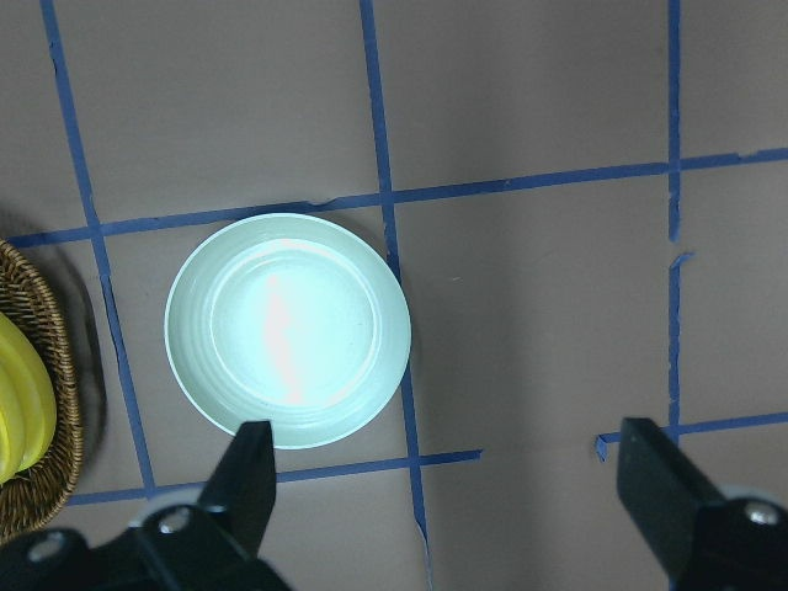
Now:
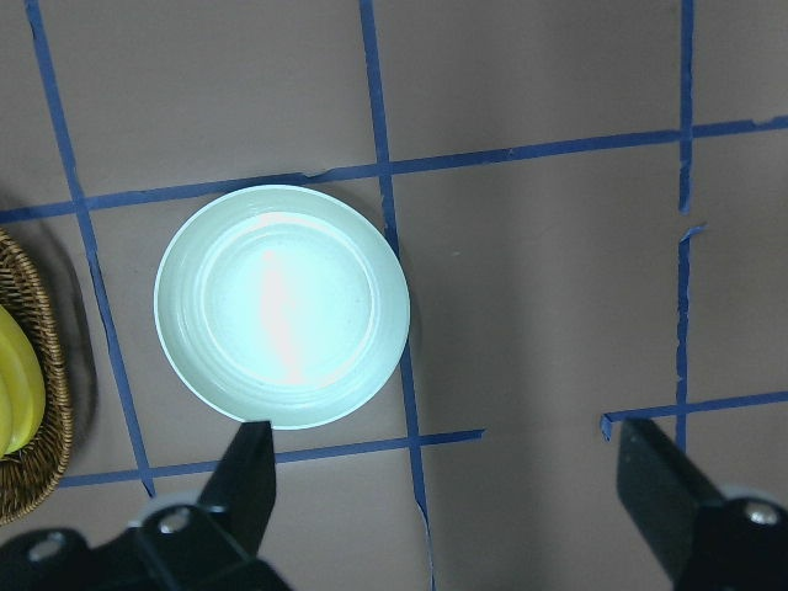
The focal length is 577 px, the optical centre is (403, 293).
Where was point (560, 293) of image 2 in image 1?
[556, 317]
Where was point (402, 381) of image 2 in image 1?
[402, 401]
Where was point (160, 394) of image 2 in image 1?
[168, 414]
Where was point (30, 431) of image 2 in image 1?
[40, 449]
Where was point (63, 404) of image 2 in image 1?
[74, 423]
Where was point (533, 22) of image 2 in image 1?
[529, 61]
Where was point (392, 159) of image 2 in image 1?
[394, 189]
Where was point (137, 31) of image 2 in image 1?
[154, 68]
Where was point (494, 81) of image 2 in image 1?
[491, 116]
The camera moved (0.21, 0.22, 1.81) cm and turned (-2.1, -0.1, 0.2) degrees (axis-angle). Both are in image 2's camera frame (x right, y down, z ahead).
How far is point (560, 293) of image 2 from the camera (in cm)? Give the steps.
Match in image 1: (556, 317)
Lens distortion: small
Without the rotation = (556, 317) rotated by (2.1, 0.1, -0.2) degrees = (557, 295)
Shift in x = 557 - 560 = -3 px, too small to triangulate
Depth by eye ~ 48.1 cm
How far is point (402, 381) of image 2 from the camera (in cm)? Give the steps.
Match in image 1: (402, 401)
Lens distortion: small
Without the rotation = (402, 401) rotated by (2.1, 0.1, -0.2) degrees = (403, 379)
Shift in y = 379 - 381 = -2 px, too small to triangulate
Depth by eye ~ 49.4 cm
